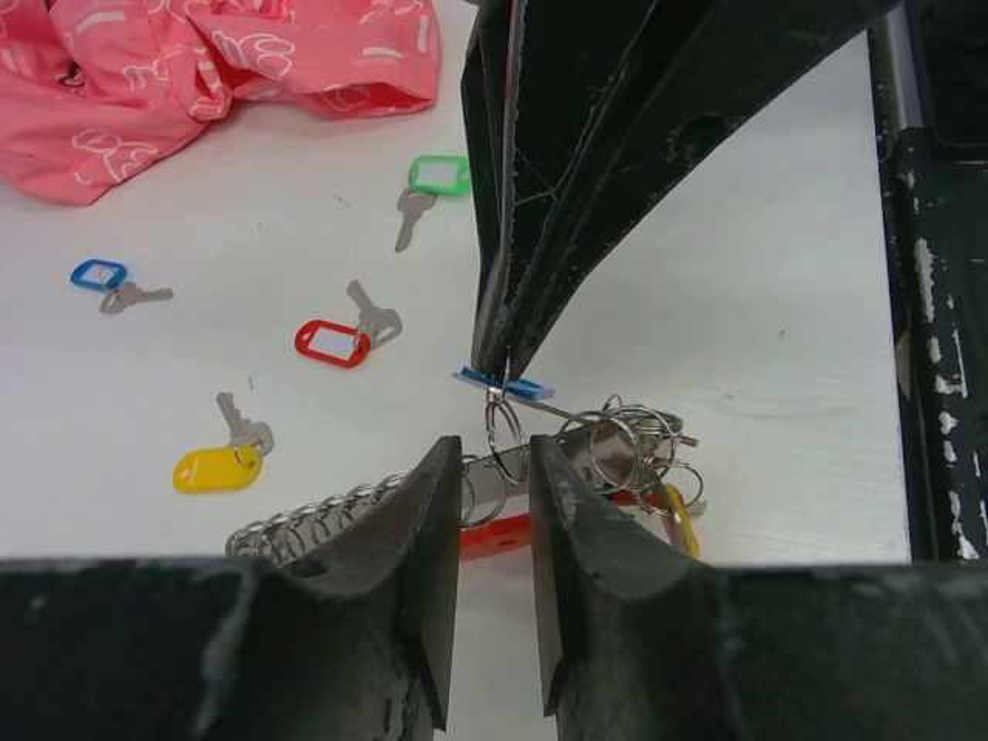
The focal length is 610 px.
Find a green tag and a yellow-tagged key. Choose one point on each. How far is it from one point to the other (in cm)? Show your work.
Green tag: pixel (434, 173), depth ≈ 36.4 cm
Yellow-tagged key: pixel (210, 470), depth ≈ 29.4 cm
Gap in the image plane ≈ 19.6 cm
Depth gap = 36.4 − 29.4 = 7.0 cm
Total distance = √(gap in the image plane² + depth gap²) = √(19.6² + 7.0²) = 20.8 cm
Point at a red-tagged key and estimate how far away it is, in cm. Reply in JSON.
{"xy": [324, 340], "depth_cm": 32.4}
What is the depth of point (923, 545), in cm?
21.3
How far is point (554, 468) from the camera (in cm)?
11.8
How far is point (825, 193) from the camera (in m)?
0.305
